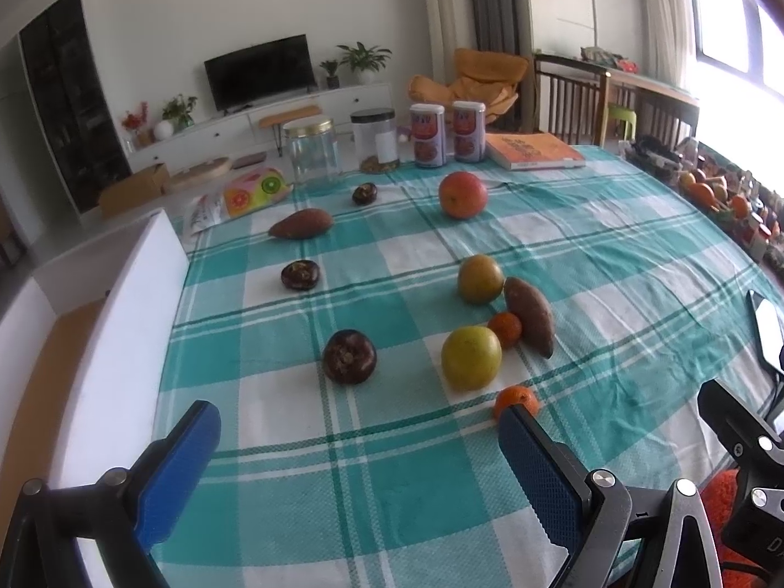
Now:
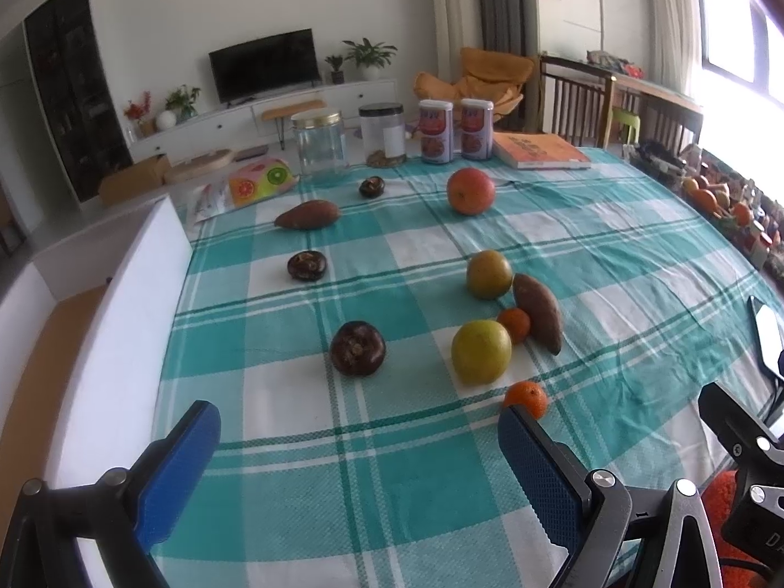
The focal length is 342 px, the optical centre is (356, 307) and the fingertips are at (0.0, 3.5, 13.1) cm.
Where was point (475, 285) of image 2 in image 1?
[466, 291]
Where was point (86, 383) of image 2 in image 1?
[86, 396]
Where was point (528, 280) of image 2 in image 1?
[520, 283]
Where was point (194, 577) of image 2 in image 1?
[192, 580]
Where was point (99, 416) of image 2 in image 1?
[99, 428]
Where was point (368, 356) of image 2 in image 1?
[359, 364]
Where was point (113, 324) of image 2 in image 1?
[112, 337]
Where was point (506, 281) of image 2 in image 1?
[497, 285]
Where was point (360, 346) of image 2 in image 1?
[351, 355]
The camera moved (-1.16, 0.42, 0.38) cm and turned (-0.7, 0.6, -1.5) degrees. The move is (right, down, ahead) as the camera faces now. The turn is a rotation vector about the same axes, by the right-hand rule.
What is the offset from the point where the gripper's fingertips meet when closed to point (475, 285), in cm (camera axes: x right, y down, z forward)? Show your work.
Match in image 1: (466, 291)
Lens distortion: too large to triangulate
Depth by eye ≈ 32.4 cm
Right of the camera ≈ 11.8 cm
Down from the camera ≈ -2.1 cm
Offset = (right, down, depth) - fingertips = (11.8, -2.1, 32.4) - (0.0, 3.5, 13.1) = (11.8, -5.6, 19.3) cm
If I closed now, would that point be between the fingertips? no
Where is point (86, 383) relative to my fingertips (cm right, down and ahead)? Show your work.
Match in image 1: (86, 396)
Lens distortion: too large to triangulate
Depth by eye ≈ 18.5 cm
Right of the camera ≈ -19.6 cm
Down from the camera ≈ 5.6 cm
Offset = (right, down, depth) - fingertips = (-19.6, 5.6, 18.5) - (0.0, 3.5, 13.1) = (-19.6, 2.1, 5.4) cm
If I closed now, would that point be between the fingertips? no
